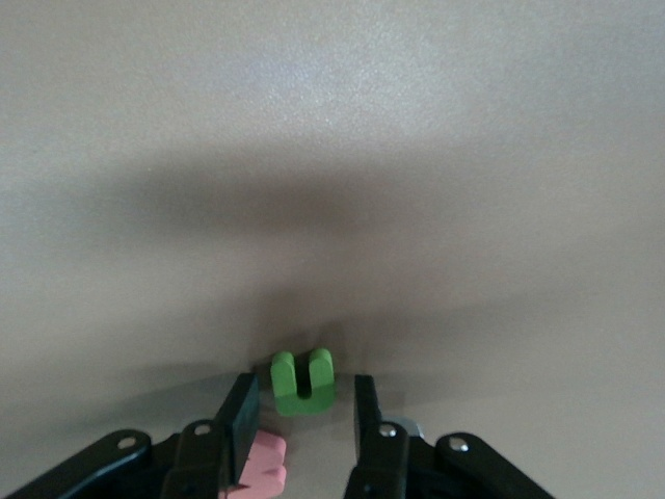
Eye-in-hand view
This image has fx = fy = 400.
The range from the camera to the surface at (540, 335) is 157 millimeters.
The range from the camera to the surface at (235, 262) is 146 millimeters.
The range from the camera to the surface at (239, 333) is 153 millimeters.
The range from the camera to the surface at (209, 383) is 158 millimeters.
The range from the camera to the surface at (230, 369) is 157 millimeters.
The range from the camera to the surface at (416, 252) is 147 millimeters.
